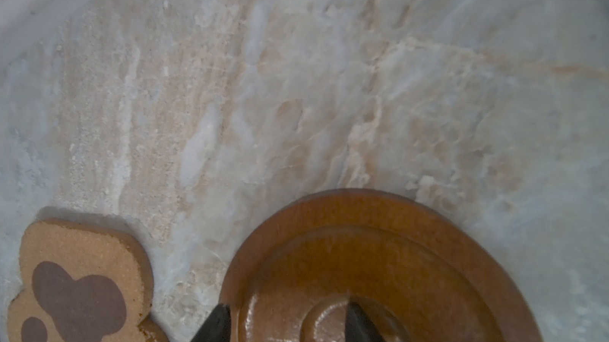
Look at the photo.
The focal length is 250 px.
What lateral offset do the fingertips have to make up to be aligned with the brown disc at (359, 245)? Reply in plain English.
For the brown disc at (359, 245): 1.1 in right.
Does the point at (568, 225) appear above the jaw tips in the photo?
Yes.
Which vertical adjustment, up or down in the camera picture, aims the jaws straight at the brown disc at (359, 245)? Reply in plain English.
Up in the wrist-cam view.
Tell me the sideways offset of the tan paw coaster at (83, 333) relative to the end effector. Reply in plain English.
4.1 in left, roughly.
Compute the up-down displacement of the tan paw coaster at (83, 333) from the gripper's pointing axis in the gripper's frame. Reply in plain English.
It's 1.7 in down.
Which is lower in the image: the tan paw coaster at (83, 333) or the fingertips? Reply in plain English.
In the image, the tan paw coaster at (83, 333) appears lower than the fingertips.
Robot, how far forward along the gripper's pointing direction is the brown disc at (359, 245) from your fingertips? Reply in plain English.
Around 0.2 in forward.
